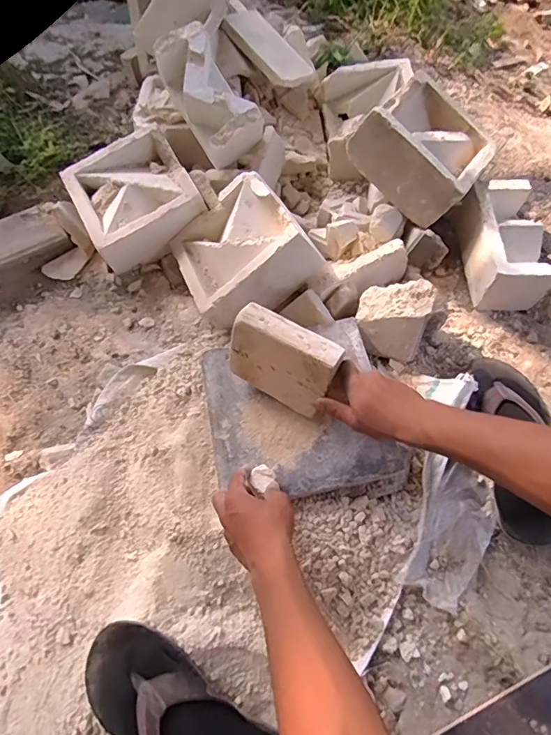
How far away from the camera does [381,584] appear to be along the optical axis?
609mm

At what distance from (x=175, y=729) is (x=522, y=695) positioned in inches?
13.71

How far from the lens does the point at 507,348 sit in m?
0.778

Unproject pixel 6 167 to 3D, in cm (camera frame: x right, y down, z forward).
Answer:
(-54.6, -40.6, 96.1)

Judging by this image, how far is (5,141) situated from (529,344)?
1067 mm

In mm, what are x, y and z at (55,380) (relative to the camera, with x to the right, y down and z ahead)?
(-368, 22, 791)

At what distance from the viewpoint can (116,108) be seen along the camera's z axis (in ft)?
3.669

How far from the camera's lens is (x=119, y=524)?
638 millimetres

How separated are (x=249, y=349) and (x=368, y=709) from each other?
15.94 inches

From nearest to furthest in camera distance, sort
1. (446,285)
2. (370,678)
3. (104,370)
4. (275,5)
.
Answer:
(370,678)
(104,370)
(446,285)
(275,5)

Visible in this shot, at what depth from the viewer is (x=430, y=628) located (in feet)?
1.984

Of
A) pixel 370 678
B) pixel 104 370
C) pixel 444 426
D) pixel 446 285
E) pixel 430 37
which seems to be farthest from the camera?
pixel 430 37

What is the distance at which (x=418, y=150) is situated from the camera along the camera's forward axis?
744 mm

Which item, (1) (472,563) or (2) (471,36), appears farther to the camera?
(2) (471,36)

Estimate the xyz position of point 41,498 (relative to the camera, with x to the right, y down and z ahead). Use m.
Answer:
(-0.337, 0.188, 0.680)

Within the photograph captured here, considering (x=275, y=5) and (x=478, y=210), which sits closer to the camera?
(x=478, y=210)

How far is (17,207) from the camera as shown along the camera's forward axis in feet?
3.143

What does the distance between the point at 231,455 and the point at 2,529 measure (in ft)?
1.149

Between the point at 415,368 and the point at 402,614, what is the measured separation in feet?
1.175

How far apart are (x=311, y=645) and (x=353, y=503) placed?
28.3 cm

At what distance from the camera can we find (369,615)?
0.597m

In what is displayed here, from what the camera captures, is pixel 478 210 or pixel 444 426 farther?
pixel 478 210

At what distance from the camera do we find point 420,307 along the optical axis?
2.335 feet
